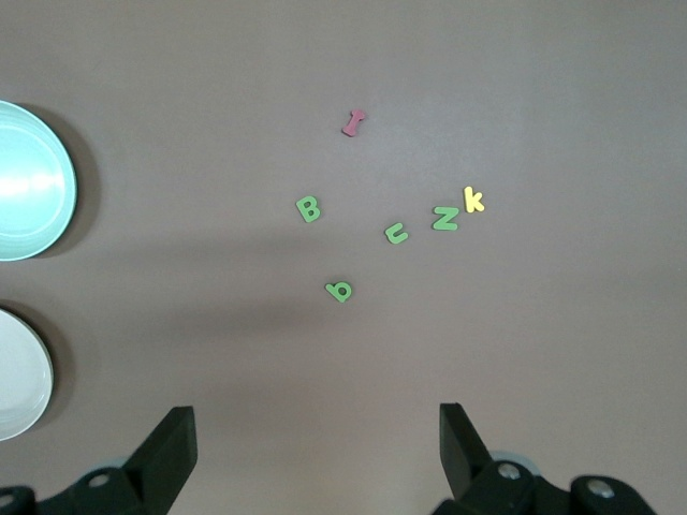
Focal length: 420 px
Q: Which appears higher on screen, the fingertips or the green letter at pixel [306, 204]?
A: the green letter at pixel [306, 204]
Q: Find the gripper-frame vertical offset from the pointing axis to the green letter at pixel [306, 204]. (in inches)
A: up by 3.4 in
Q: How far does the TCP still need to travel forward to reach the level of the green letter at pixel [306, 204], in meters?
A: around 0.389 m
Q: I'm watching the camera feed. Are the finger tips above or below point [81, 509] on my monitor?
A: above
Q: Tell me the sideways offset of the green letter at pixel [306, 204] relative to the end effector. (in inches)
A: left by 1.4 in
